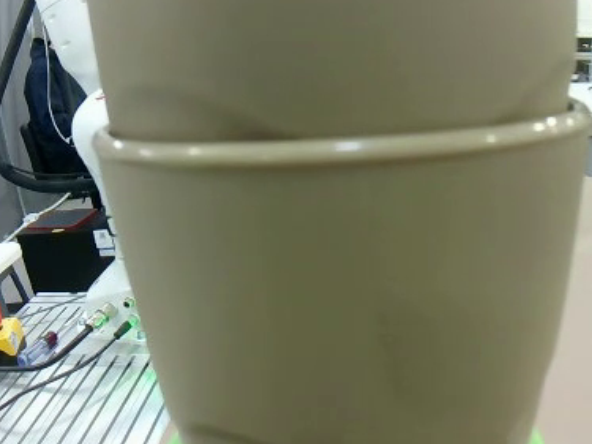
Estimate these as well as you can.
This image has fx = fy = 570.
Distance of the spot at column 267, row 338 from the lens? A rough figure will do. Don't use digits.
=> Three inches.
Please compare the spot at column 3, row 274 and the spot at column 583, row 228 and say which is nearer to the camera.
=> The spot at column 583, row 228.
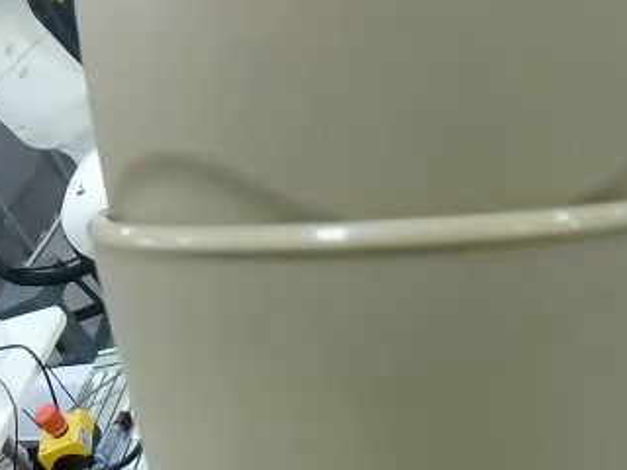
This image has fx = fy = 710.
Distance of the spot at column 36, row 181 from the lens? A rough figure will do. Don't use digits.
=> One hundred seventy-five inches.
Please compare the spot at column 449, row 44 and the spot at column 4, row 439 and say which is nearer to the camera.
=> The spot at column 449, row 44.
